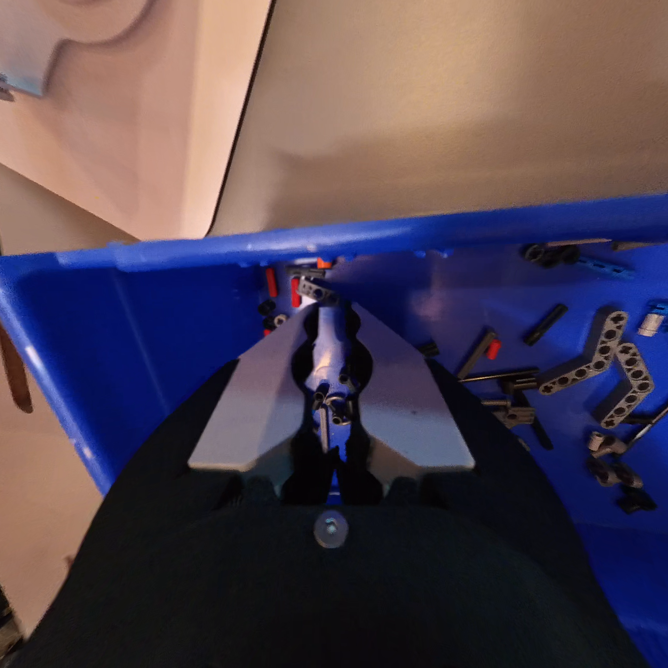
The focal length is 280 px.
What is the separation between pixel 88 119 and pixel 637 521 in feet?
1.251

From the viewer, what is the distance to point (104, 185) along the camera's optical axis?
0.149 meters

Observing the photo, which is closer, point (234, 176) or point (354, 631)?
point (354, 631)

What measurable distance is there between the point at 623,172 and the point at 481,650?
0.529ft

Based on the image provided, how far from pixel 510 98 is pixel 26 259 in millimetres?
163

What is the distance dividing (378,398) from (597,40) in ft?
0.481

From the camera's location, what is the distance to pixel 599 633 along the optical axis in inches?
1.62

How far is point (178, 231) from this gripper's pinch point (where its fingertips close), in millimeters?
94

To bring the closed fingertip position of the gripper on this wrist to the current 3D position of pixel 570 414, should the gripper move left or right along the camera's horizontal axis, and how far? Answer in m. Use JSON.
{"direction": "right", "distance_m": 0.130}

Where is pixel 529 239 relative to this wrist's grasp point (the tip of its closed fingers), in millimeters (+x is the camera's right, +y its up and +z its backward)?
(28, -2, 111)

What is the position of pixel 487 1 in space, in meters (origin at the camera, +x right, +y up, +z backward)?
(0.055, 0.118, -0.100)

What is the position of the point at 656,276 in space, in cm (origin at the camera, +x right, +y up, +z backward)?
(14.0, 2.5, -12.2)

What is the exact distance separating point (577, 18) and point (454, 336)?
0.124 meters

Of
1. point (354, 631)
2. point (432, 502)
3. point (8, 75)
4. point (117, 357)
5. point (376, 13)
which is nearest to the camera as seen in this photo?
point (354, 631)

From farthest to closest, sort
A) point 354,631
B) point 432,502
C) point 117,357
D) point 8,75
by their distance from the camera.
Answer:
point 8,75, point 117,357, point 432,502, point 354,631

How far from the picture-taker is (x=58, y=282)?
2.74 inches

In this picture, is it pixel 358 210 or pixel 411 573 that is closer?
pixel 411 573

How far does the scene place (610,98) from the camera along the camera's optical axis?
0.104m

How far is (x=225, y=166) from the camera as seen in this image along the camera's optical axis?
0.134 m

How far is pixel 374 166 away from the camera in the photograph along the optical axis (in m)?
0.127

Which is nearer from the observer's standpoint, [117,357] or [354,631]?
[354,631]

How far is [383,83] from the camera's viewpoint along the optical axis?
11.5cm

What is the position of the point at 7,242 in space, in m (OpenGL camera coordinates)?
(-0.210, 0.059, -0.180)

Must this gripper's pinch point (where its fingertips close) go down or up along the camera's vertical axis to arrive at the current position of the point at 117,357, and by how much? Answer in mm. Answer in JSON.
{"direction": "down", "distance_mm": 23}

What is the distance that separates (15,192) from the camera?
16.5 centimetres

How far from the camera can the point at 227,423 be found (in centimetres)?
7.2

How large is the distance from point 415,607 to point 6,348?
1.077ft
